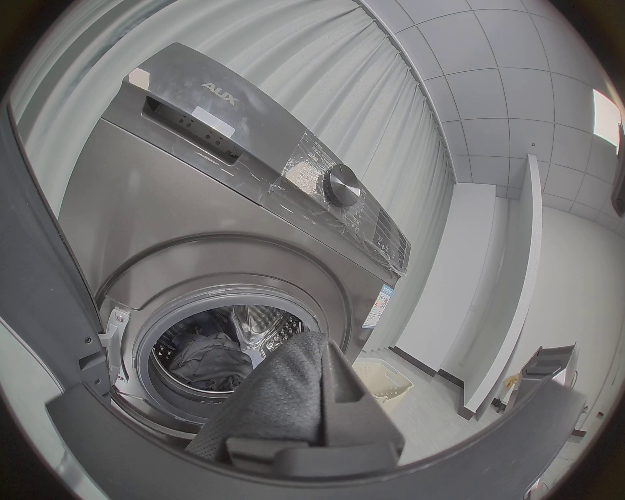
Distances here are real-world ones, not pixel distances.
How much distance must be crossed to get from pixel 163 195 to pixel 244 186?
8.3 cm

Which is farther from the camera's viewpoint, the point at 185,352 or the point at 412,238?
the point at 412,238

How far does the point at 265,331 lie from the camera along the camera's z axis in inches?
23.23

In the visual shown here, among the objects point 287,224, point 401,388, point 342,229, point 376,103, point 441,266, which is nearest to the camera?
point 287,224

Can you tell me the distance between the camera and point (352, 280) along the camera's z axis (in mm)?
293

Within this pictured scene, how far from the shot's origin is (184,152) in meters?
0.125

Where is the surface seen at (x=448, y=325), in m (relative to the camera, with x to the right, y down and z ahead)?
(1.765, 0.999, 1.690)

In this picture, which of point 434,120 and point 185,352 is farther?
point 434,120

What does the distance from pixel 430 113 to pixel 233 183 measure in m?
2.495

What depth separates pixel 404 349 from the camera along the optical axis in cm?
194.5

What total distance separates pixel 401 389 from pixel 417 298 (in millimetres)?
1756

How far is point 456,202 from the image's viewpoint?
2152 mm

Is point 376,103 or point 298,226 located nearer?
point 298,226

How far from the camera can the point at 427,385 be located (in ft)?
4.090

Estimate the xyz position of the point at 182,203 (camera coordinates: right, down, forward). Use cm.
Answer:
(-12.7, -4.4, 13.7)

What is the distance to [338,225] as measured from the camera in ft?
0.783

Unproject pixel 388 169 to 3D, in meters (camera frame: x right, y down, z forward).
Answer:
(0.578, -0.602, 1.138)

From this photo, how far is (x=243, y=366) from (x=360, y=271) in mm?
351

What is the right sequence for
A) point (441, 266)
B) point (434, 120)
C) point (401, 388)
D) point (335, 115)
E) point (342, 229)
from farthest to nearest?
point (441, 266)
point (434, 120)
point (335, 115)
point (401, 388)
point (342, 229)

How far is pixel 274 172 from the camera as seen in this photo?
0.562ft

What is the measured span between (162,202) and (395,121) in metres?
1.624

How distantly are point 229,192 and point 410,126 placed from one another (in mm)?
1806

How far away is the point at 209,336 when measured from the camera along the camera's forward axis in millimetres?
408
